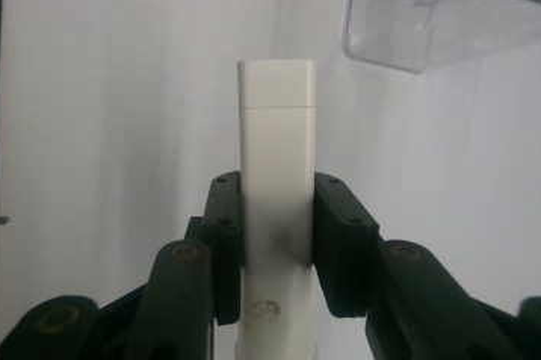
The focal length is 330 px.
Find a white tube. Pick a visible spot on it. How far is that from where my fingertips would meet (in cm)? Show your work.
Where the fingertips would meet: pixel (264, 203), depth ≈ 11.2 cm
White tube: pixel (275, 80), depth ≈ 7.1 cm
Ahead = object depth - fingertip depth = 7.1 - 11.2 = -4.1 cm
Right of the fingertips ≈ -0.1 cm
Down from the fingertips ≈ -2.9 cm
Straight-line distance = √(ahead² + right² + down²) = √((-4.1)² + (-0.1)² + (-2.9)²) = 5.0 cm
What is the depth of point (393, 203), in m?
0.204
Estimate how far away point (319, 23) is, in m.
0.178
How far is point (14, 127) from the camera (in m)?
0.145
